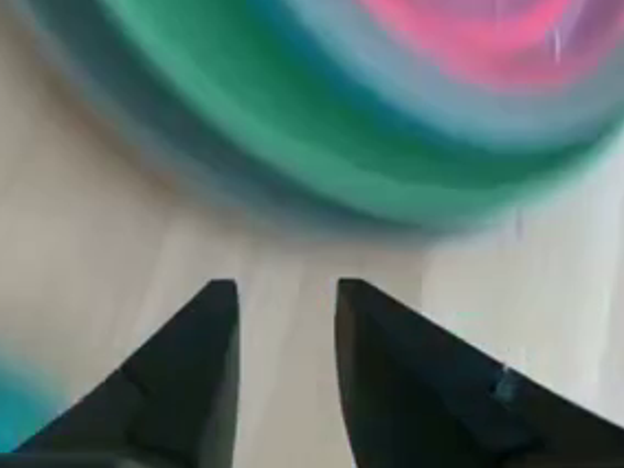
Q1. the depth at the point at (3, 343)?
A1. Depth: 17.0 cm.

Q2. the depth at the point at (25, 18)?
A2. Depth: 17.5 cm.

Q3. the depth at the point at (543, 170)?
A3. Depth: 23.5 cm.

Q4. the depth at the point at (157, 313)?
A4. Depth: 19.4 cm.

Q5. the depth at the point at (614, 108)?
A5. Depth: 24.1 cm.

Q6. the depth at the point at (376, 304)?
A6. Depth: 9.7 cm.

